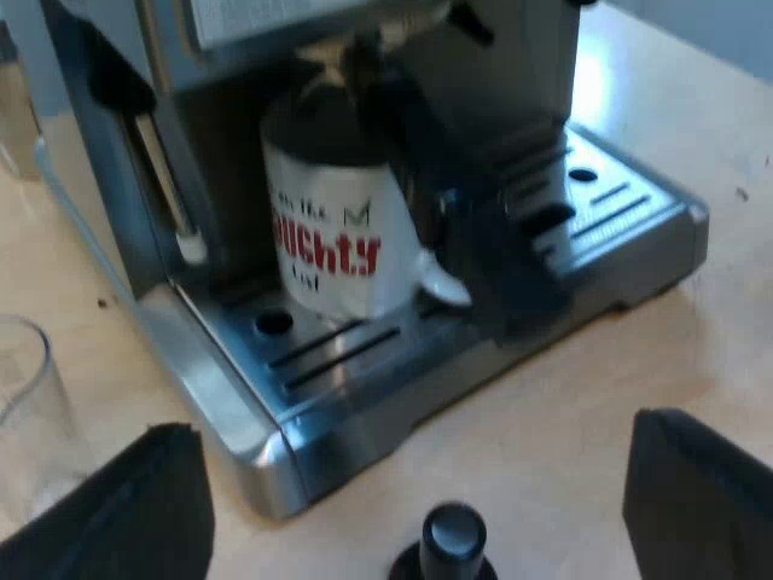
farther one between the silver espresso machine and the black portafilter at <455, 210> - The silver espresso machine
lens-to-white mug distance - 0.330 m
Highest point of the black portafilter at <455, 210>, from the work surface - 0.192 m
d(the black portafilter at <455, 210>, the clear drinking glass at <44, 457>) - 0.193 m
